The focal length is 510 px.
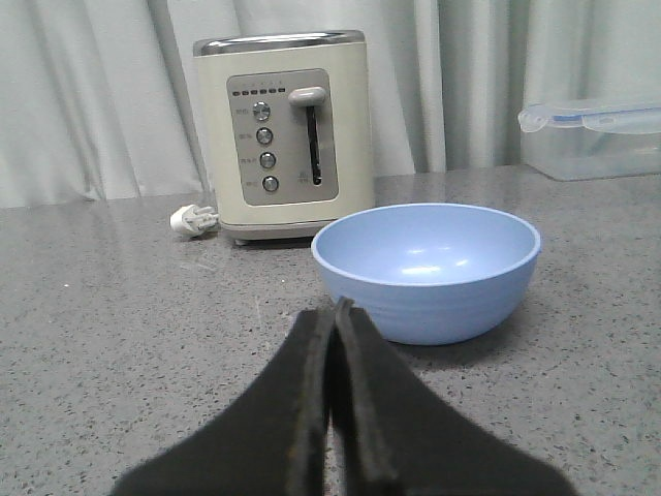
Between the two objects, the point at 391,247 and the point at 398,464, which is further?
the point at 391,247

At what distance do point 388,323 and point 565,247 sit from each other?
0.216 metres

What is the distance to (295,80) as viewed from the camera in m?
0.406

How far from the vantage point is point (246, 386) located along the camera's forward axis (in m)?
0.271

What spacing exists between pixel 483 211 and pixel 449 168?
15.16 inches

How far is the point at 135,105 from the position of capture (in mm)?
665

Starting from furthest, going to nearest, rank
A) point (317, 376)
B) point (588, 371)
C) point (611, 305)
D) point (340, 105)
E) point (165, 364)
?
point (340, 105) → point (611, 305) → point (165, 364) → point (588, 371) → point (317, 376)

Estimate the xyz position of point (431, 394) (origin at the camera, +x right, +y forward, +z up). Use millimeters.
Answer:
(16, 80, -27)

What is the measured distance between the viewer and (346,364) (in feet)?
0.308

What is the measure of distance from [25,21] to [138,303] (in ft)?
1.522

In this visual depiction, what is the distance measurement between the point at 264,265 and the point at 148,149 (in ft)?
1.133

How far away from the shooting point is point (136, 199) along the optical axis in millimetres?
691

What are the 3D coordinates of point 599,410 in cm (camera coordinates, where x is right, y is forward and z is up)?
(12.2, 23.2, -8.4)

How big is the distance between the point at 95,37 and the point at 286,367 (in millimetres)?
670

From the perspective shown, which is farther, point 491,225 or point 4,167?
point 4,167

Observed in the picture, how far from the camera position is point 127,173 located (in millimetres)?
699

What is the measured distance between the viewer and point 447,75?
0.678 m

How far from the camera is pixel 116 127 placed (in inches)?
26.80

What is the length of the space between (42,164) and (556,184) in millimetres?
658

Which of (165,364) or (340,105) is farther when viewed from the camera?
(340,105)

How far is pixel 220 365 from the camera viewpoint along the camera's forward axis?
29.3 centimetres

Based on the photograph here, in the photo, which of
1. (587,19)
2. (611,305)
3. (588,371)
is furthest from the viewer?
(587,19)

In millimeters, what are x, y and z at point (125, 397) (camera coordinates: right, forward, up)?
(-110, 274, -92)
